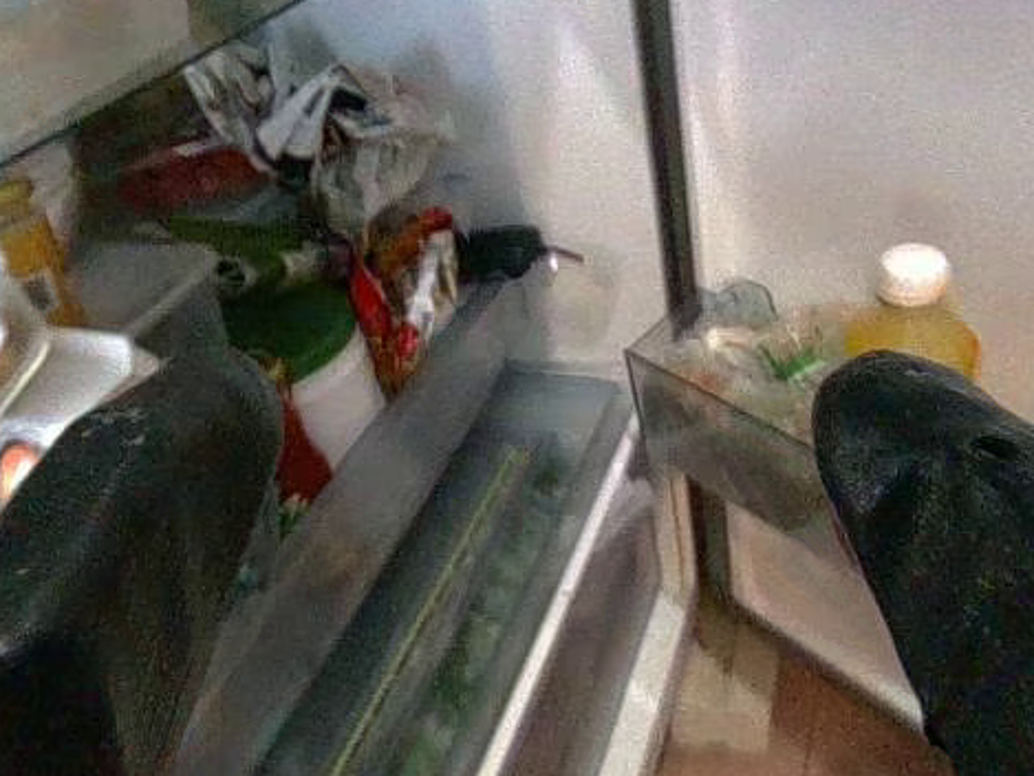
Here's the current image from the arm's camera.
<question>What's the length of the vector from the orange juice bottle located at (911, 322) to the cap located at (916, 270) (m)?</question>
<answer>0.024 m</answer>
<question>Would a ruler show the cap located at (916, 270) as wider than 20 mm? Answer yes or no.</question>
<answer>yes</answer>
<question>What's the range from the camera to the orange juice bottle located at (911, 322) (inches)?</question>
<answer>16.2 in</answer>
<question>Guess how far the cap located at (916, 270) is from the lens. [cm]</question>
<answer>40.6 cm</answer>
